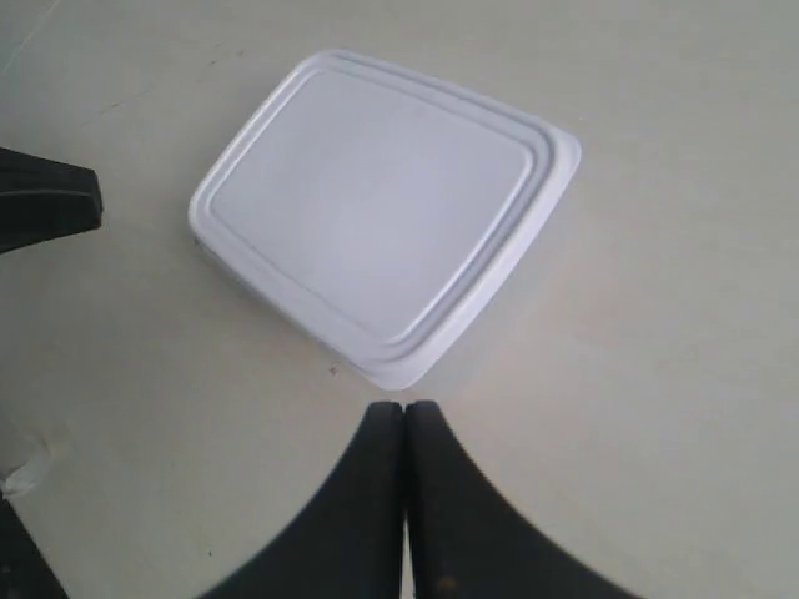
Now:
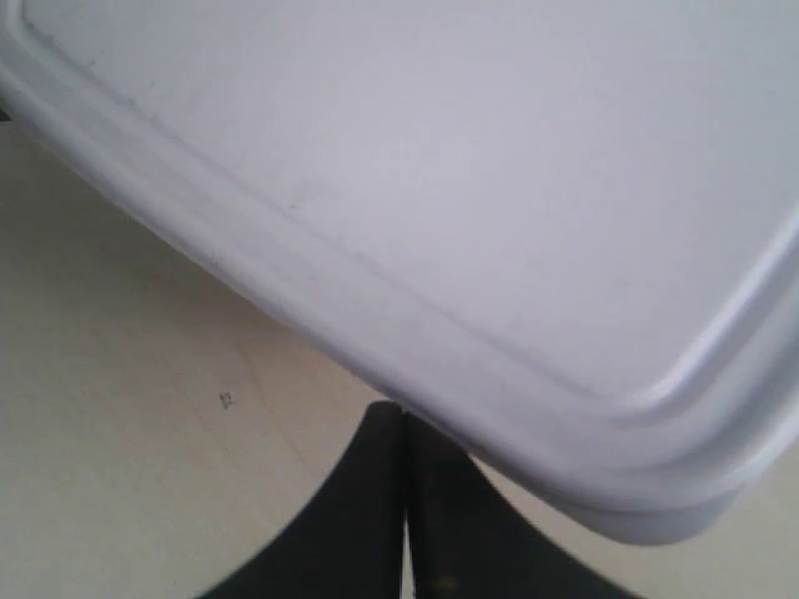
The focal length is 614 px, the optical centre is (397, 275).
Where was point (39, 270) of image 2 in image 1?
[231, 331]
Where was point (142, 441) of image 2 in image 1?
[291, 401]
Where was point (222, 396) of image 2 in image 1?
[331, 369]
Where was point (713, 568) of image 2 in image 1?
[576, 393]
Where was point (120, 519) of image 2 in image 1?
[283, 443]
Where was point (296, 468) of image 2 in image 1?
[370, 396]
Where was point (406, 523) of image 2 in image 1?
on the gripper
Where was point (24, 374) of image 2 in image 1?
[227, 384]
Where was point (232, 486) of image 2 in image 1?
[339, 412]
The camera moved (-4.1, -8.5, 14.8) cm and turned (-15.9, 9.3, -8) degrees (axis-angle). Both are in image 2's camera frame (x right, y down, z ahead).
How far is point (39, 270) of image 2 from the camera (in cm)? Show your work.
Match in image 1: (231, 331)
Lens distortion: small
Corrected for the turn = (231, 331) rotated by (15.9, -9.3, 8) degrees = (119, 124)
Disparity in y = 124 - 270 = -146 px
Pixels from centre = 124 - 275 = -151 px
Depth = (focal length · move down - pixels from centre · move ahead) / disparity = (614 · (-8.5) - (-151) · 14.8) / (-146) = (-5219 - (-2234.8)) / (-146) = -2984.2 / (-146) = 20.4 cm
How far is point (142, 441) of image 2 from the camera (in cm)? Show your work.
Match in image 1: (291, 401)
Lens distortion: small
Corrected for the turn = (291, 401) rotated by (15.9, -9.3, 8) degrees = (181, 207)
Disparity in y = 207 - 441 = -234 px
Pixels from centre = 207 - 275 = -68 px
Depth = (focal length · move down - pixels from centre · move ahead) / disparity = (614 · (-8.5) - (-68) · 14.8) / (-234) = (-5219 - (-1006.4)) / (-234) = -4212.6 / (-234) = 18.0 cm
